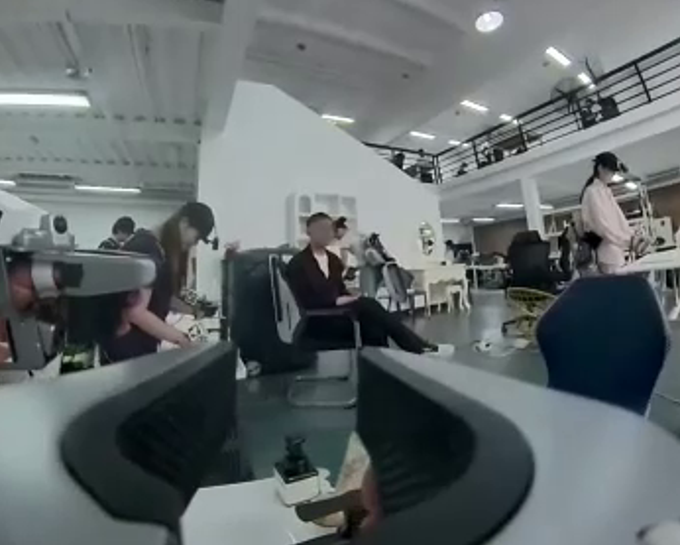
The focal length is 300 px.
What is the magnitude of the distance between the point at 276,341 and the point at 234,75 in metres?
2.23

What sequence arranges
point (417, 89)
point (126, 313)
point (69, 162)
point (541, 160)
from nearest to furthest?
point (126, 313) < point (69, 162) < point (541, 160) < point (417, 89)

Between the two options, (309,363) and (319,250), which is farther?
(309,363)

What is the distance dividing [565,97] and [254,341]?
6.60 metres

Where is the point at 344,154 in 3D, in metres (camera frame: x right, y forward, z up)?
(0.102, 4.236, 1.776)

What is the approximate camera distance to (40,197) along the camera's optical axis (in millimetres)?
3432

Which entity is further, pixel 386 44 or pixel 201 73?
pixel 386 44

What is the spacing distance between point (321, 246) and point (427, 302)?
299.4cm

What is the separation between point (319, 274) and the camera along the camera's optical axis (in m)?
2.05

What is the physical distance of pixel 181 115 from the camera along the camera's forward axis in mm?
2678

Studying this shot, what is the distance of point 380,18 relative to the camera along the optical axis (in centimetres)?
474.3

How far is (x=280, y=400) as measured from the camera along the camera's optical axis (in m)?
2.07

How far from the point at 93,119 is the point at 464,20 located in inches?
290.09

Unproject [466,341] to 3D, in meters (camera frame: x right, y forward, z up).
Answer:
(1.367, 3.200, -0.774)

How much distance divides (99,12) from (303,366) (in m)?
3.13

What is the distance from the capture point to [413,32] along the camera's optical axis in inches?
205.92

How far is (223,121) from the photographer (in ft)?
8.19

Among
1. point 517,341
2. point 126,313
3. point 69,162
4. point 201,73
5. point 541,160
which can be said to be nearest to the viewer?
point 126,313

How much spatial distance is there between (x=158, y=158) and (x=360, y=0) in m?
4.87

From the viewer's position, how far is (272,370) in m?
2.60

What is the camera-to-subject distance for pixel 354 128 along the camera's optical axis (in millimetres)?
8582

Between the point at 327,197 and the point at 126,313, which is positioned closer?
the point at 126,313

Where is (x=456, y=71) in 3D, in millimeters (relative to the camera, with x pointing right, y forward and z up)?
(3117, 6133, 4837)
